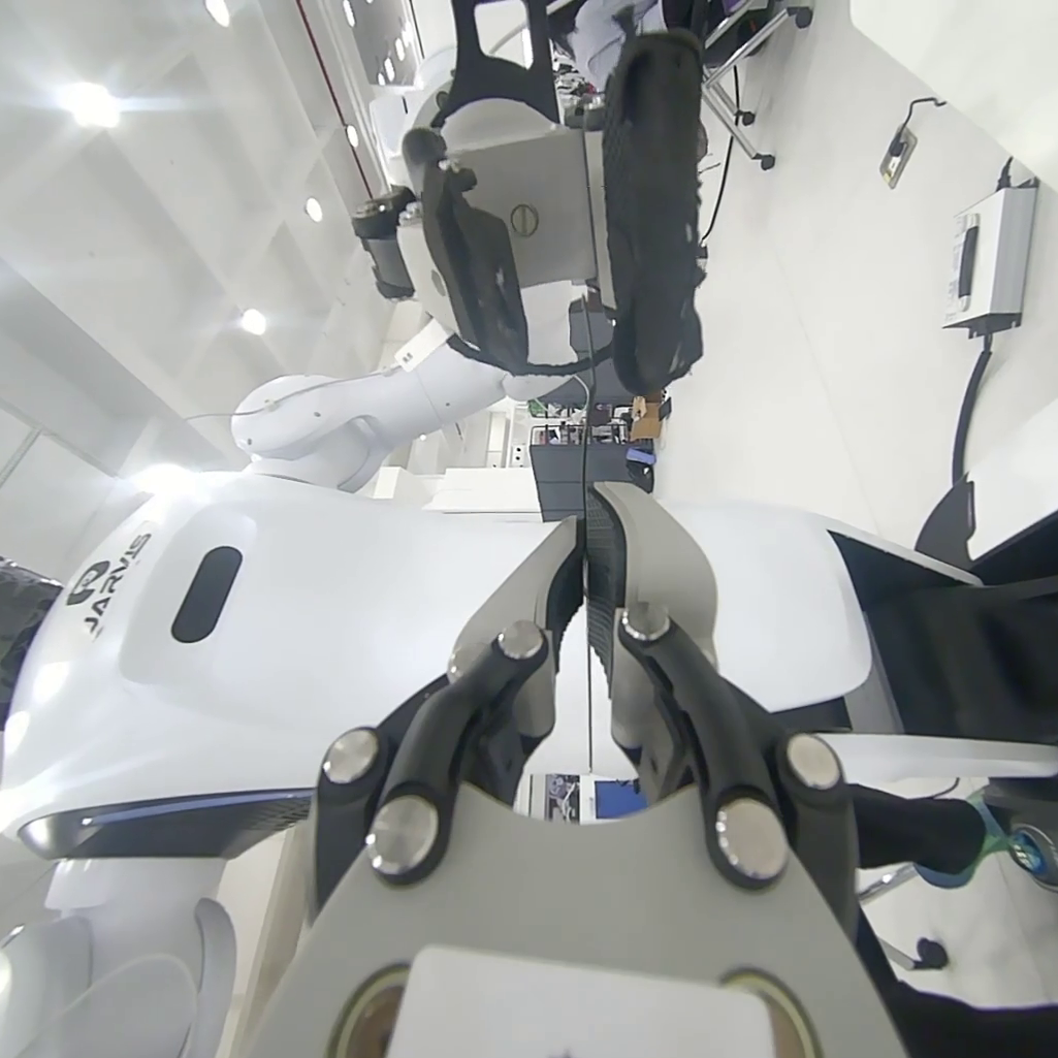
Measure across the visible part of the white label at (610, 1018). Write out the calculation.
Real span ≈ 3.7 cm
Endpoints: (398, 1018), (768, 1018)
Apparent span = 768 − 398 = 370 px
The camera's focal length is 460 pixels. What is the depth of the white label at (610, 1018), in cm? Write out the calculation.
Depth = focal length × real span ÷ apparent span = 460 × 3.7 ÷ 370 = 4.6 cm
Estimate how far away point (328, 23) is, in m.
4.83
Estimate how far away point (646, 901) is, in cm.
5.3
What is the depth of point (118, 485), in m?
3.59
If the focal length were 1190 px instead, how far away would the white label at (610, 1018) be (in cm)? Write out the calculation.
Depth = focal length × real span ÷ apparent span = 1190 × 3.7 ÷ 370 = 11.9 cm
